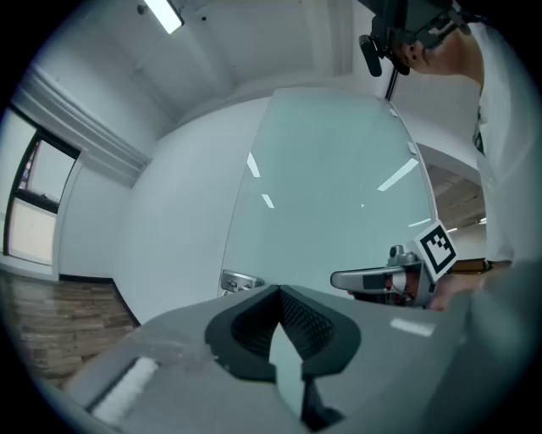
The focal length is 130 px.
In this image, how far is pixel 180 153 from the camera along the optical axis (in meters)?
1.04

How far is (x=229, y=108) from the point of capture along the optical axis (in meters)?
1.05

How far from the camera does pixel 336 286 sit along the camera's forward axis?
19.3 cm

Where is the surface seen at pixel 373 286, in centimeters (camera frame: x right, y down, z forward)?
(16.2, 10.9, 16.1)

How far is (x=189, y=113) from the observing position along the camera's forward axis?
159.8 centimetres

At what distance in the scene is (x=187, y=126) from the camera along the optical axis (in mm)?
1207

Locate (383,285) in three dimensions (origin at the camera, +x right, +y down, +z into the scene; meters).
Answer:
(0.175, 0.107, 0.154)

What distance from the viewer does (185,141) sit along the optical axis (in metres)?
1.08

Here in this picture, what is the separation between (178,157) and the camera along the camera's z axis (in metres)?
1.03

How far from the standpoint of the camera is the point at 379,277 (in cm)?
16.0

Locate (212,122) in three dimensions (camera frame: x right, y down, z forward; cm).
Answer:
(-60.5, -96.6, 104.1)

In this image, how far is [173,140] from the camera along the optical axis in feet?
4.00
